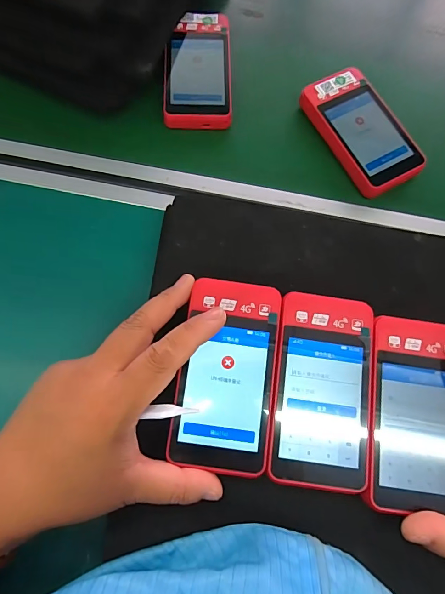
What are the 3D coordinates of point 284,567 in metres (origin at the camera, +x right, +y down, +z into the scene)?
(0.028, 0.122, 0.169)

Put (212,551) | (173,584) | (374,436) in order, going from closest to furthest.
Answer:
1. (173,584)
2. (212,551)
3. (374,436)

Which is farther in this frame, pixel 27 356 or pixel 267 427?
pixel 27 356

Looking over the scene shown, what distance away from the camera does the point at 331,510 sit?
23.4cm

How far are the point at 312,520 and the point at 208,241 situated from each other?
0.198m

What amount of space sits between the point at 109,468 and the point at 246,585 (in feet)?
0.282

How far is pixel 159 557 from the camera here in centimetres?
21.6

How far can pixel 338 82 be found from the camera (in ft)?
1.112

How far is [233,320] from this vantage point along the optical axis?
0.244m

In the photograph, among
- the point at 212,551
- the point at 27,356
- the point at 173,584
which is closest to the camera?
the point at 173,584

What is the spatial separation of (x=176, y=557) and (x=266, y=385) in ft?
0.365

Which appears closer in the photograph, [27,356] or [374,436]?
[374,436]

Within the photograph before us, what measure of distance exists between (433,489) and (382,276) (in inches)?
5.62

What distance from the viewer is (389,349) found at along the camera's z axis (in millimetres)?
245

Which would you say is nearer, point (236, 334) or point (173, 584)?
point (173, 584)

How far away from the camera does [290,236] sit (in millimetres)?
281

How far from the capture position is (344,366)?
0.241 m

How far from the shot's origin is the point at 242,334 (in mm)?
243

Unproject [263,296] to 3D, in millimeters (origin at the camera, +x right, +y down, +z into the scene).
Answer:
(28, 0, 248)

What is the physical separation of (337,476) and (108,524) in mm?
144

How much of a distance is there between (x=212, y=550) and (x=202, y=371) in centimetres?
9.9

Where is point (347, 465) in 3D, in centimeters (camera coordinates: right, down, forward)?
(7.6, 10.3, 22.8)

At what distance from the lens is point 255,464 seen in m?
0.225
